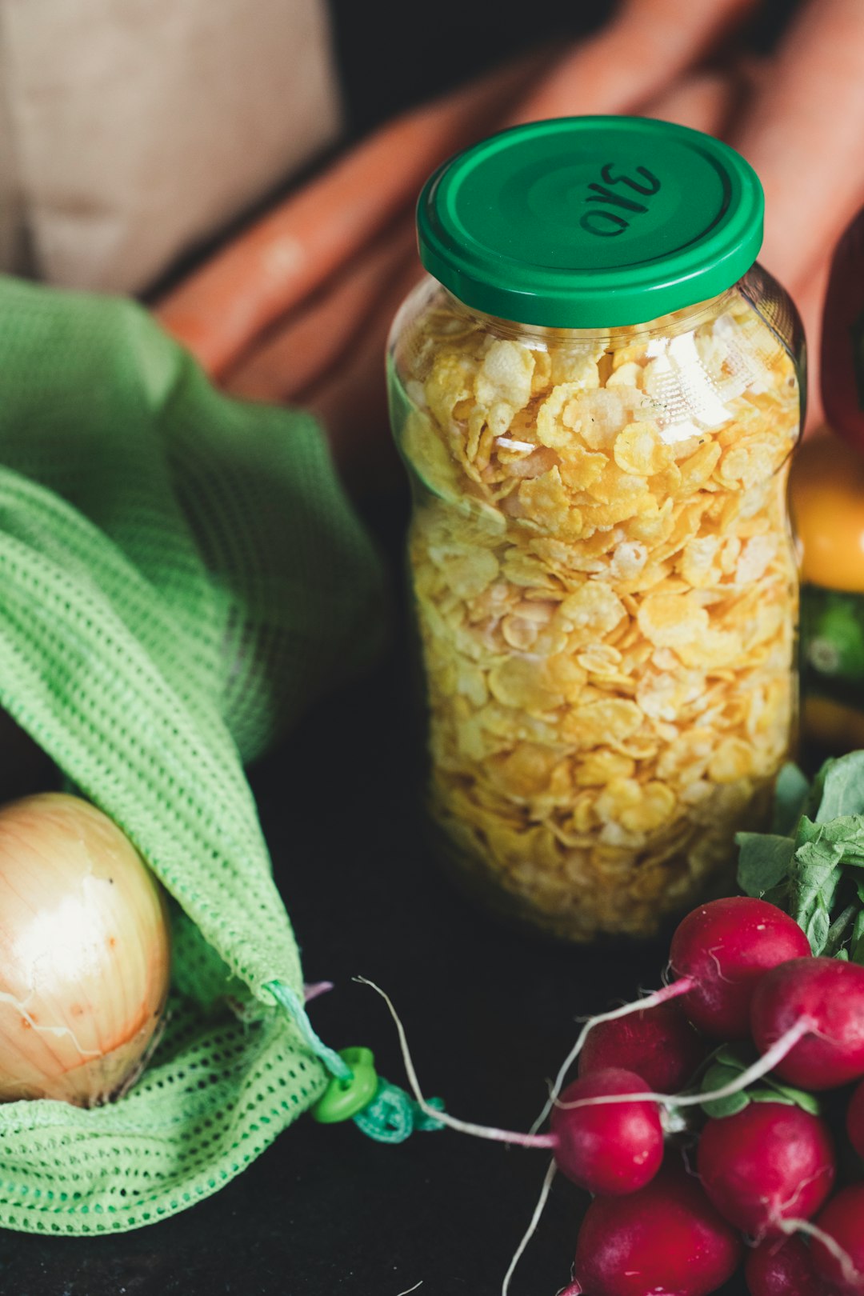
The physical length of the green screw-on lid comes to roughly 3 in.
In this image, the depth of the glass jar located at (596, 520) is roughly 16 in.
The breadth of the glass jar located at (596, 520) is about 3 in.
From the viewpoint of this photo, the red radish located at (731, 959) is 15 in away.
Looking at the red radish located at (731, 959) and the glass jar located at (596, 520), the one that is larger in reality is the glass jar.
